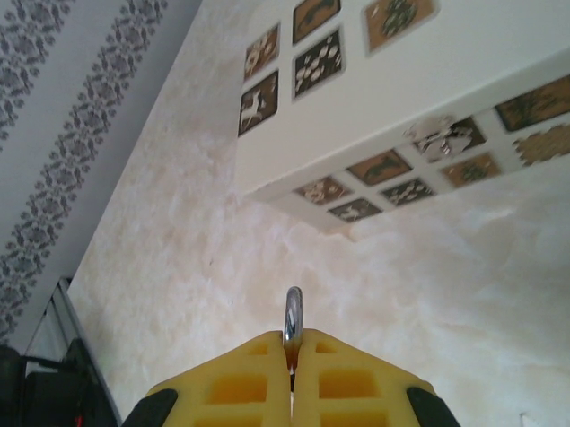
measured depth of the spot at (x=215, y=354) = 31 cm.
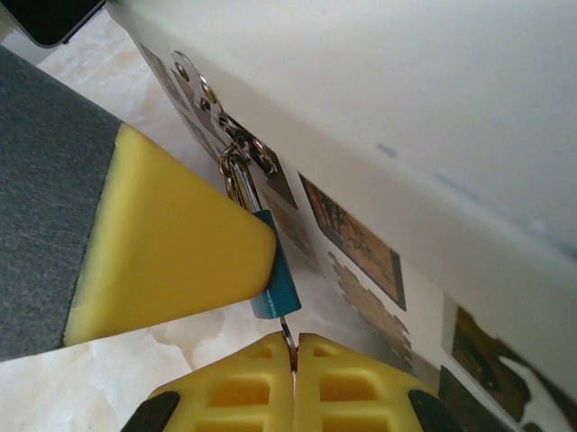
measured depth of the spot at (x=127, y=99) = 31 cm.
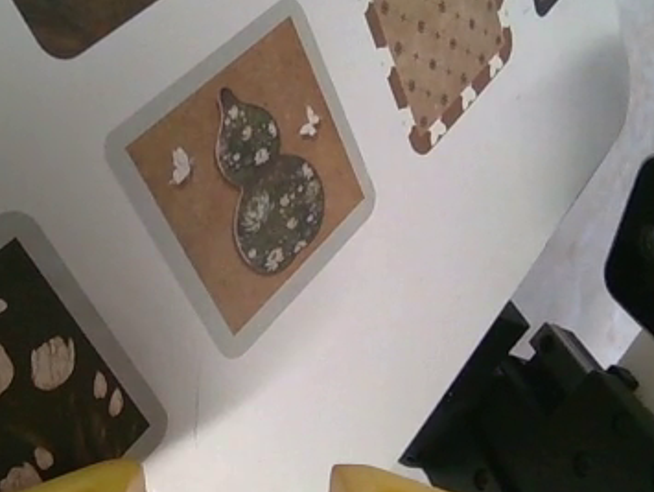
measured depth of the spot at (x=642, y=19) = 42 cm.
